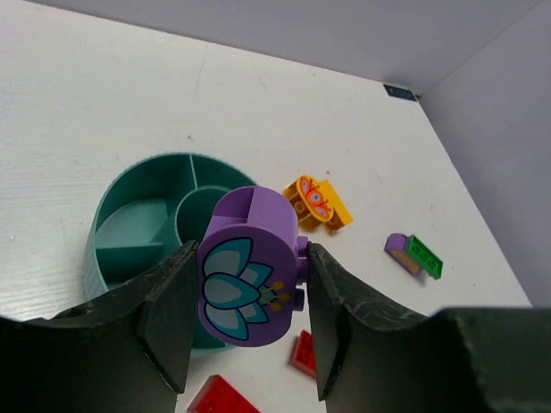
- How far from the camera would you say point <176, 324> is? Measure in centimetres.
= 10.2
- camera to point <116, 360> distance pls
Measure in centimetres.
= 6.2
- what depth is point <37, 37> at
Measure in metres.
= 0.356
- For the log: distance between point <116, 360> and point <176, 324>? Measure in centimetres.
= 4.0
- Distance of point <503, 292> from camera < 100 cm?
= yep
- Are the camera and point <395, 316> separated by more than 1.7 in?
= yep
